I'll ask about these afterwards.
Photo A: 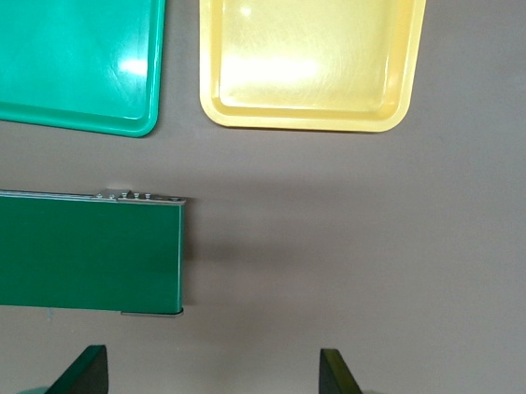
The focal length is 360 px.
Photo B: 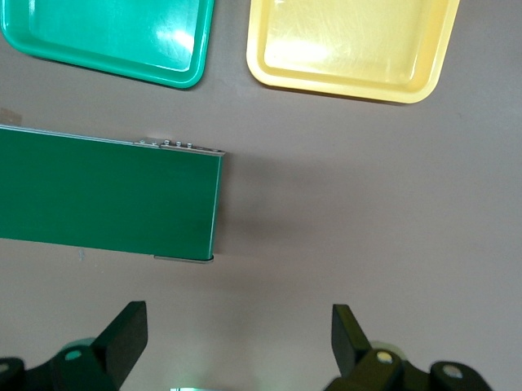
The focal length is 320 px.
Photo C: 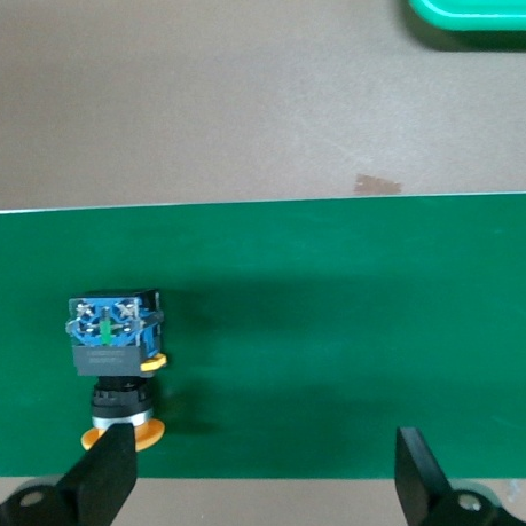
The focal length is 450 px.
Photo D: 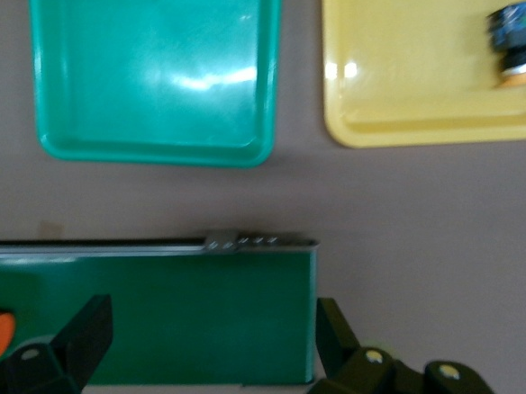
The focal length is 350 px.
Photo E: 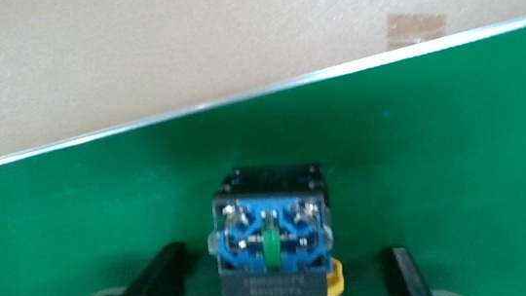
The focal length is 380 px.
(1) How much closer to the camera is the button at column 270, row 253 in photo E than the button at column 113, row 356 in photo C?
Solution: 96 millimetres
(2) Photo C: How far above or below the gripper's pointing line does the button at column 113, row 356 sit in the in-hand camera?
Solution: 17 millimetres up
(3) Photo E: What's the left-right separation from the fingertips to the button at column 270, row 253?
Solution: 3 millimetres to the left
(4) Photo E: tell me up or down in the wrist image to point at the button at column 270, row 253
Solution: up
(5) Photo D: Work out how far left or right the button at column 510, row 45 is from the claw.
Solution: 279 millimetres to the right
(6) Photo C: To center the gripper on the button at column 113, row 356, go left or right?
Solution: left
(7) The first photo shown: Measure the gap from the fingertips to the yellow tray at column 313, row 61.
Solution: 416 millimetres
